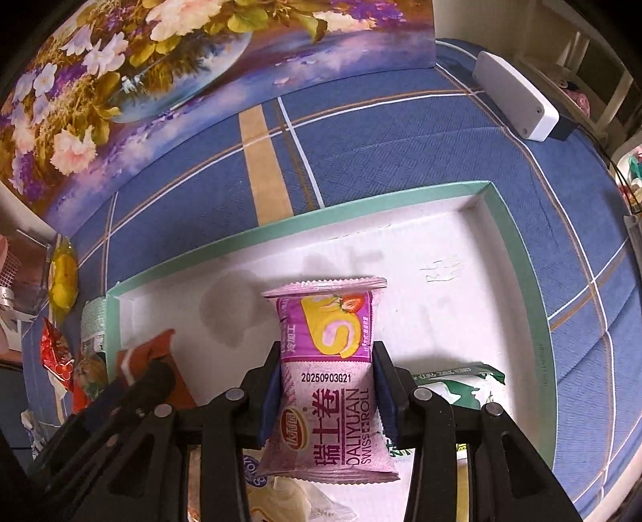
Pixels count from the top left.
Please tell me the depth of point [226, 145] as seen from the camera. Roughly is fine.

197 mm

Order point [494, 225] and point [333, 323] by distance to the camera: which is closest?

point [333, 323]

What's the z-distance of point [323, 409] from the camera? Roughly is fine.

90 mm

In this picture, how far from the camera is point [214, 107]? Roughly is fine.

193 mm

does point [236, 175] exceed 300 mm in distance from the camera
Return a boolean.

false

Can you tell how far point [282, 197] is from the camera? Roughly is fine.

169 mm

How far is point [214, 107] to point [333, 323]? Roughly is fine.

252 mm

